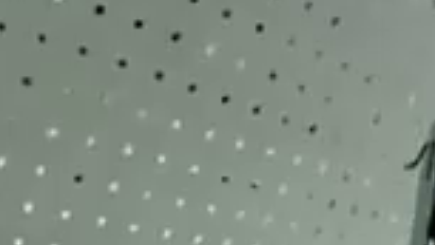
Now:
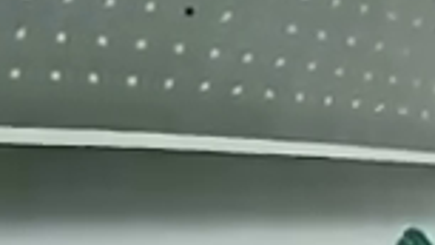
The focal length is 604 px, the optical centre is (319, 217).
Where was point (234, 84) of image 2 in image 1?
out of view
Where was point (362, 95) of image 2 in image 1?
out of view
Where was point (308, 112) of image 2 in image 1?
out of view
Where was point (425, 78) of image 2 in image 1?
out of view
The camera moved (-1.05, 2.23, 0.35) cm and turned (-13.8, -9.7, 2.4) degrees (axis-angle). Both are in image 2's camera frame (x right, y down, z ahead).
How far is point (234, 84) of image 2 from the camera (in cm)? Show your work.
In image 1: out of view, so can't triangulate
Estimated depth: about 41.1 cm
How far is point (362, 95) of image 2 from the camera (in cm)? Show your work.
In image 1: out of view, so can't triangulate
Estimated depth: about 46.8 cm
